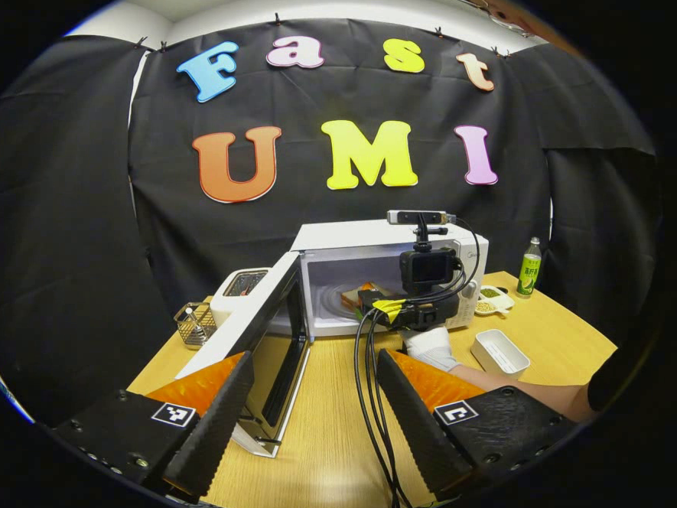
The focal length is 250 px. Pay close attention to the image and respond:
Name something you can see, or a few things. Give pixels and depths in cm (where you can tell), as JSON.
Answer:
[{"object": "toaster", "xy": [242, 282], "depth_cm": 47.7}, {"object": "wire basket", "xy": [195, 324]}, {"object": "white tray", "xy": [499, 352], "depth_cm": 38.9}, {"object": "microwave oven", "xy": [368, 237], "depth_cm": 48.2}, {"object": "trailing cables", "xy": [372, 402]}, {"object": "bare table", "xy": [330, 431], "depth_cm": 26.3}]

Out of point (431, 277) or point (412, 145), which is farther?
point (412, 145)

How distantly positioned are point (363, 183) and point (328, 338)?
1.849 ft

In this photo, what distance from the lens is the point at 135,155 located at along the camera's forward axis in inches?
21.88

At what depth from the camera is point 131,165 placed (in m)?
0.558

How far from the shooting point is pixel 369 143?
753 millimetres

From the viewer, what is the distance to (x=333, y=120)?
0.713 metres

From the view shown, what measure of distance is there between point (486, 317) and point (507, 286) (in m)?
0.224

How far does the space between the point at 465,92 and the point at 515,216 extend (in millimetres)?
629

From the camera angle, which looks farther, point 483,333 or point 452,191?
point 452,191

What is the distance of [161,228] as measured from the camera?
2.172ft

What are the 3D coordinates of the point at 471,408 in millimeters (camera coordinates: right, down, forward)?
(54, 68, 67)

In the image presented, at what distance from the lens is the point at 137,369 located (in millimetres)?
545

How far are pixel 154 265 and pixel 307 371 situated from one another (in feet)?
2.250

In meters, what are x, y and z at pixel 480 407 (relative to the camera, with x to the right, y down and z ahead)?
(0.058, 0.068, 0.066)

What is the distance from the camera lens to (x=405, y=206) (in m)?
0.822

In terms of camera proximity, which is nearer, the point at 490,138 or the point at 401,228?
the point at 401,228

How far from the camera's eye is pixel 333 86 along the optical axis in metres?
0.669
